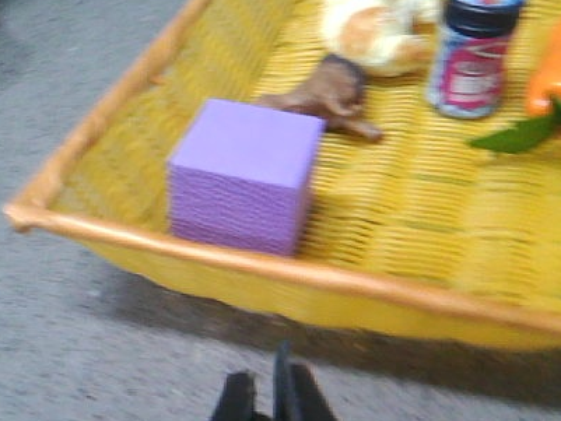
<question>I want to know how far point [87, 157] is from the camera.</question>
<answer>33.1 cm</answer>
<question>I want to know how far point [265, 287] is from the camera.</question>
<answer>27.8 cm</answer>
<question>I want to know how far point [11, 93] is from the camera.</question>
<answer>49.2 cm</answer>
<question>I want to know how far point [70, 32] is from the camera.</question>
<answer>56.2 cm</answer>
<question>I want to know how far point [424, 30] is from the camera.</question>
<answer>50.5 cm</answer>
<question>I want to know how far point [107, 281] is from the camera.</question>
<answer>35.4 cm</answer>
